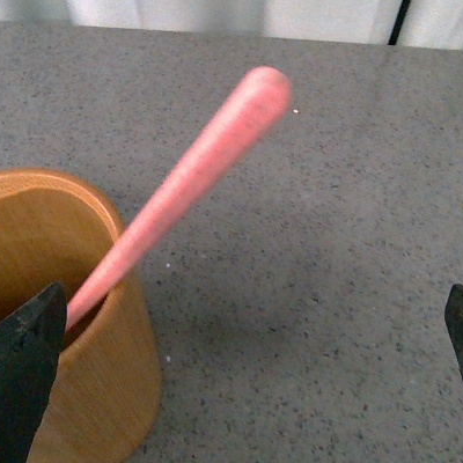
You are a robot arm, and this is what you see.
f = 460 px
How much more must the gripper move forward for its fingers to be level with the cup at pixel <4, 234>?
6.4 centimetres
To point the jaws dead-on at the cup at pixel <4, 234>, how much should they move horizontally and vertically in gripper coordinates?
8.5 centimetres to the left, 3.0 centimetres down
